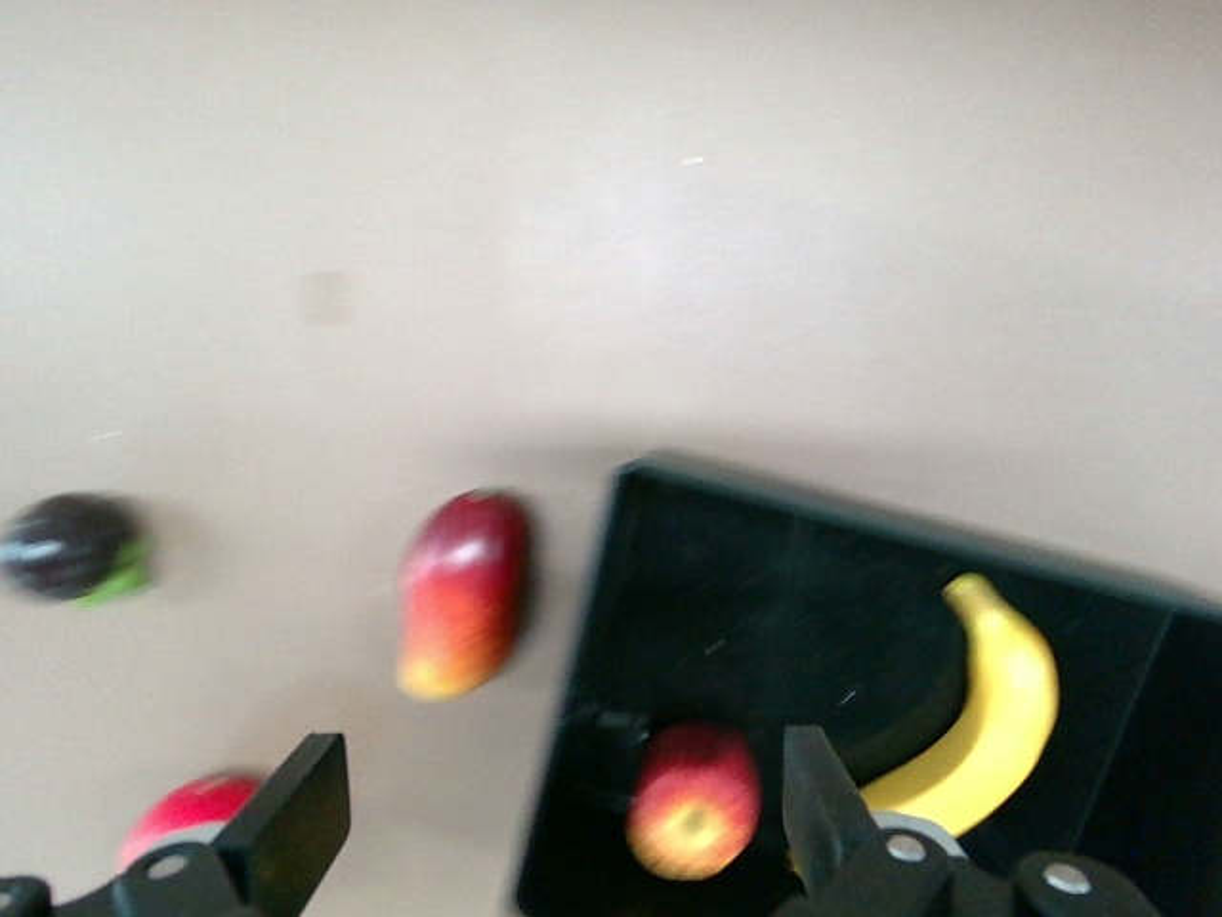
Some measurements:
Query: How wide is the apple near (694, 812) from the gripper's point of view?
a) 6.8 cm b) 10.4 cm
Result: a
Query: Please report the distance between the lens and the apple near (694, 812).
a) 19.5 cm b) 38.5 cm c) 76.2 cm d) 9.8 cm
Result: b
